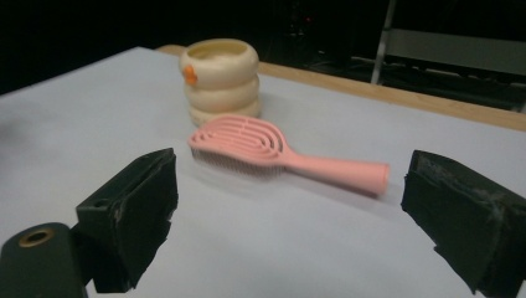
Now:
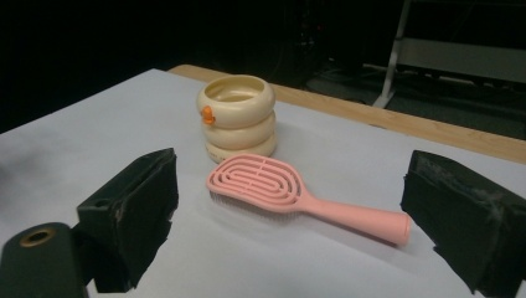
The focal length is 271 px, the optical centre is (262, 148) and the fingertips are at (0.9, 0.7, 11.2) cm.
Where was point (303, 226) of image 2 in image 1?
[285, 182]
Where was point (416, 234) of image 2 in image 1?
[395, 186]
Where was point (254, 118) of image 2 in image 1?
[237, 79]
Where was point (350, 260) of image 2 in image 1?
[330, 210]
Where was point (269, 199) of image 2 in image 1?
[251, 153]
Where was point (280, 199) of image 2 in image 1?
[262, 153]
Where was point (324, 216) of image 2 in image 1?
[305, 170]
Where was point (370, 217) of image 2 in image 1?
[350, 168]
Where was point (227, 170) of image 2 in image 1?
[209, 130]
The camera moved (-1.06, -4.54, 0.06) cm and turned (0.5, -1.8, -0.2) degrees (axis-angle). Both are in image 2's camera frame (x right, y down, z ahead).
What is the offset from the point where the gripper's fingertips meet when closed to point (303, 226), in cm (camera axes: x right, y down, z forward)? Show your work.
Match in image 1: (285, 182)
Lens distortion: small
With the camera's turn undone = (285, 182) rotated by (-0.5, 1.8, 0.2) degrees = (294, 185)
Shift in y = 185 - 226 = -41 px
Pixels from centre = 185 - 148 = 37 px
Depth = (focal length × move down - pixels from centre × move ahead) / shift = (271 × (-4.54) - 37 × 0.06) / (-41) = (-1230.34 - 2.22) / (-41) = -1232.56 / (-41) = 30.1 cm
Right of the camera = (x - centre x) × depth / focal length = (303 - 262) × 30.1 / 271 = 4.6 cm
Down from the camera = (y - centre y) × depth / focal length = (226 - 148) × 30.1 / 271 = 8.7 cm
From the fingertips = (right, down, depth) - fingertips = (4.6, 8.7, 30.1) - (0.9, 0.7, 11.2) = (3.7, 8.0, 18.9) cm
Between the fingers? no
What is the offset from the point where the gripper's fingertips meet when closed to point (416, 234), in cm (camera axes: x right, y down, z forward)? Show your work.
Match in image 1: (395, 186)
Lens distortion: small
With the camera's turn undone = (395, 186) rotated by (-0.5, 1.8, 0.2) degrees = (406, 190)
Shift in y = 190 - 234 = -44 px
Pixels from centre = 190 - 148 = 42 px
Depth = (focal length × move down - pixels from centre × move ahead) / shift = (271 × (-4.54) - 42 × 0.06) / (-44) = (-1230.34 - 2.52) / (-44) = -1232.86 / (-44) = 28.0 cm
Right of the camera ≈ 16.1 cm
Down from the camera ≈ 8.9 cm
From the fingertips = (right, down, depth) - fingertips = (16.1, 8.9, 28.0) - (0.9, 0.7, 11.2) = (15.2, 8.2, 16.8) cm
Between the fingers? no
